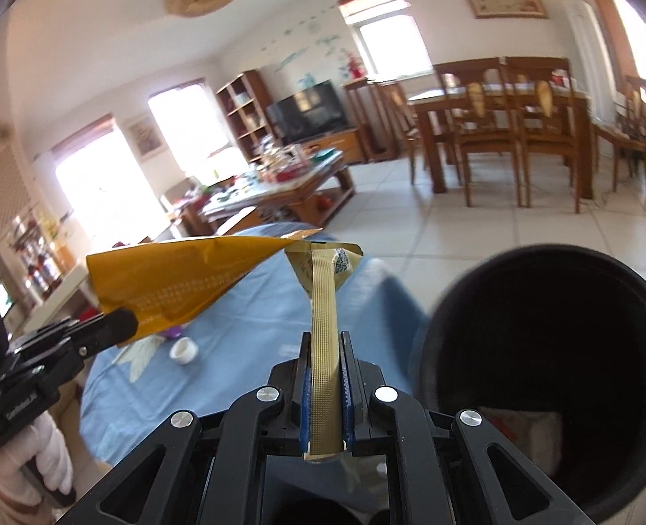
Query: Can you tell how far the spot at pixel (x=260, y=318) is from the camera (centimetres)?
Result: 34.1 centimetres
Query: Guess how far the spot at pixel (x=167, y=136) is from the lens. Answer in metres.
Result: 3.367 metres
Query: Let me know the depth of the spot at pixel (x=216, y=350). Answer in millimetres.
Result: 324 millimetres
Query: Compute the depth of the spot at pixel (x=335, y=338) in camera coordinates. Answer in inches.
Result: 4.3 inches
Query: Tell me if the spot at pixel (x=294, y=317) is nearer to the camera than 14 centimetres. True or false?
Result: False
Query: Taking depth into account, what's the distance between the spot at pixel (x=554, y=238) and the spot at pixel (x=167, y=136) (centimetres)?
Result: 466.0 centimetres
